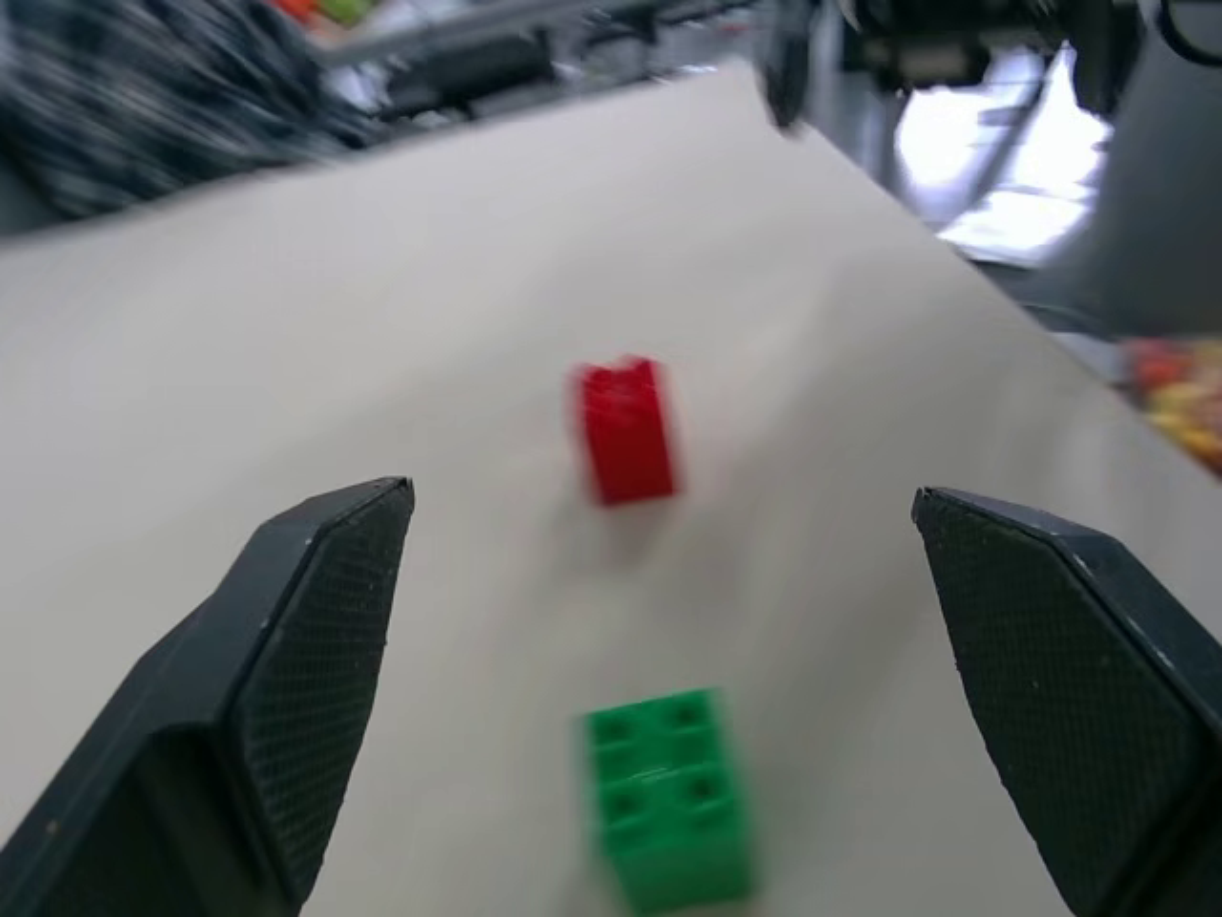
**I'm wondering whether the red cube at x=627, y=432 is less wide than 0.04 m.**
yes

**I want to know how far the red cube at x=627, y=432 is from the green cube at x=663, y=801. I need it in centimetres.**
13.3 cm

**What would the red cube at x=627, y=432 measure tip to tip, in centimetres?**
5.0 cm

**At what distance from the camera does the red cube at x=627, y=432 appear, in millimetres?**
257 mm

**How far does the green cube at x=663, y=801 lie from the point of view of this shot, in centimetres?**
14.9 cm

